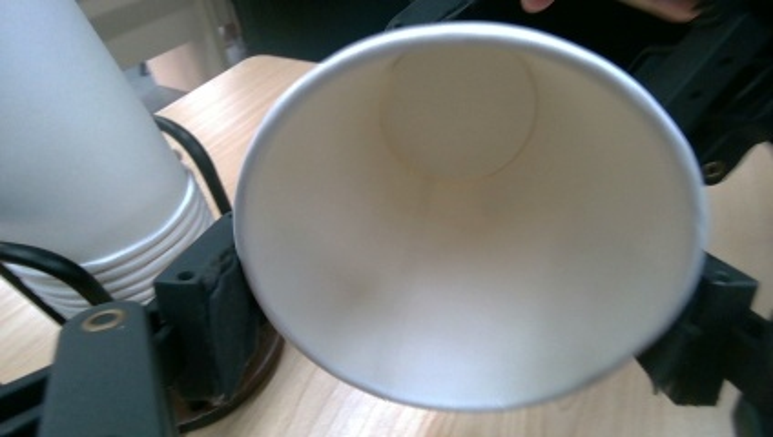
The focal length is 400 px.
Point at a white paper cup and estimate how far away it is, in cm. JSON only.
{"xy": [471, 210], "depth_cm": 11.1}
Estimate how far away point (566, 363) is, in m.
0.07
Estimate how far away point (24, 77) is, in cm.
11.1
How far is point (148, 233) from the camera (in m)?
0.15
